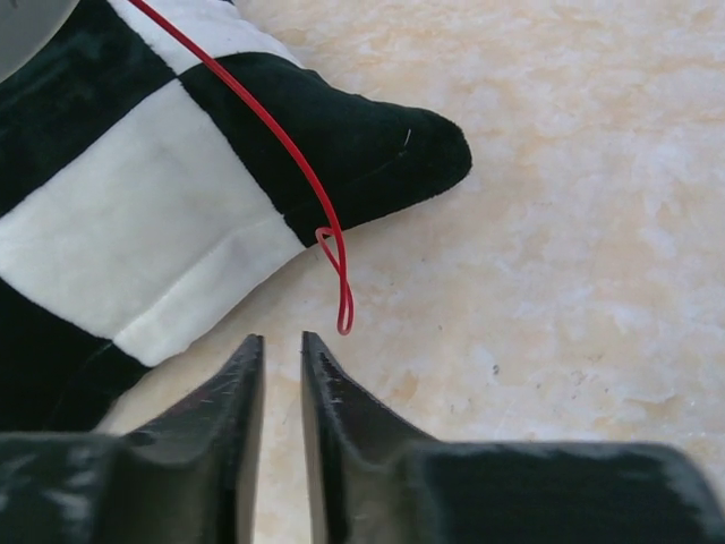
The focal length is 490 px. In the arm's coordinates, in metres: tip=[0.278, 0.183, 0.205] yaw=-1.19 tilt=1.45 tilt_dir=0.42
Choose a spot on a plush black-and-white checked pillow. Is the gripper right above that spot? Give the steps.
Plush black-and-white checked pillow: pixel (103, 198)
Spot straight below the gripper: (391, 467)
Offset right in the image ≈ -0.127 m
Offset up in the image ≈ 0.127 m
Image right, in the arm's axes = (cos(yaw), sin(yaw)) = (cos(-1.19), sin(-1.19)) = (0.372, -0.928)
Image up, in the arm's axes = (-sin(yaw), cos(yaw)) = (0.928, 0.372)
Move = offset right × image right + offset up × image up = -0.127 × (0.372, -0.928) + 0.127 × (0.928, 0.372) = (0.071, 0.165) m
New position = tip + move = (0.278, 0.183) + (0.071, 0.165) = (0.349, 0.348) m
Distance to move = √(0.071² + 0.165²) = 0.180 m
Lined up (within 0.02 m)? 0.180 ≥ 0.02, so no
